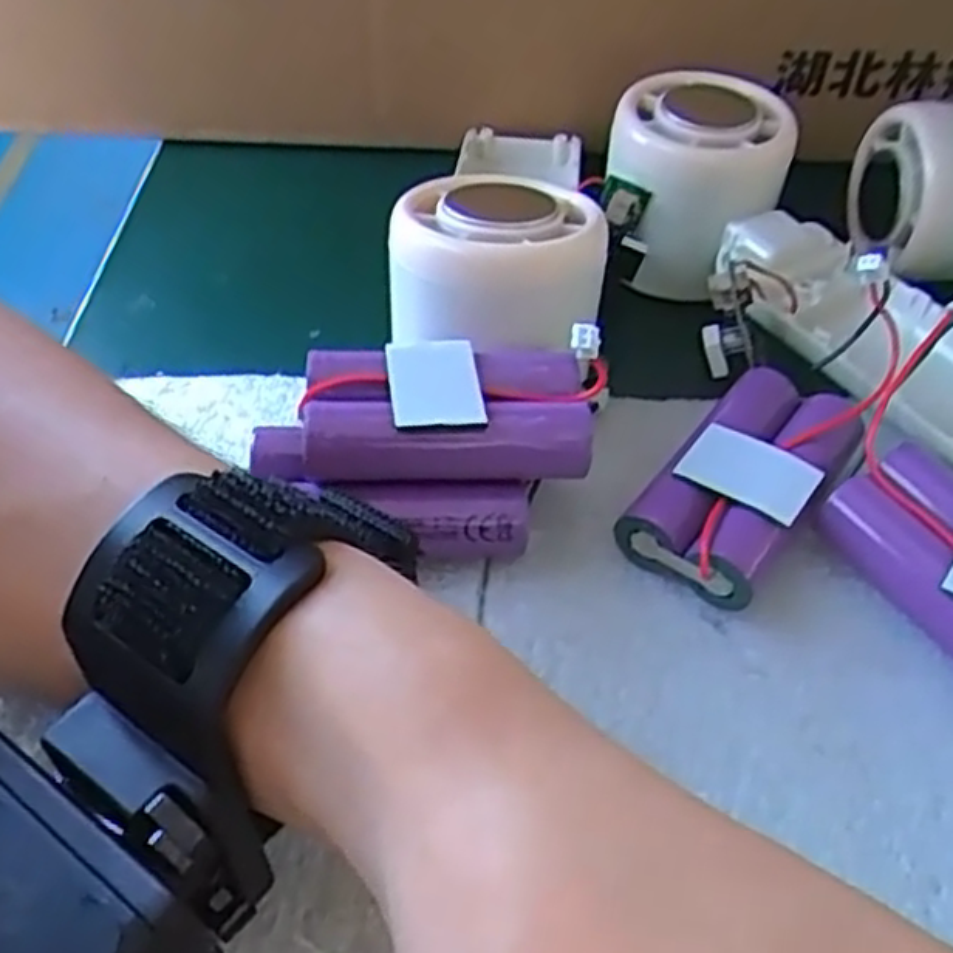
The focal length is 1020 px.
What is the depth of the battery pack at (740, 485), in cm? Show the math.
Endpoints: (830, 393), (692, 589)
Physical size ≈ 6.0 cm
Size in the image = √((830 - 692)² + (589 - 393)²) = 240 px
Depth = focal length × physical size / size in the image = 1020 × 6.0 / 240 = 25.5 cm
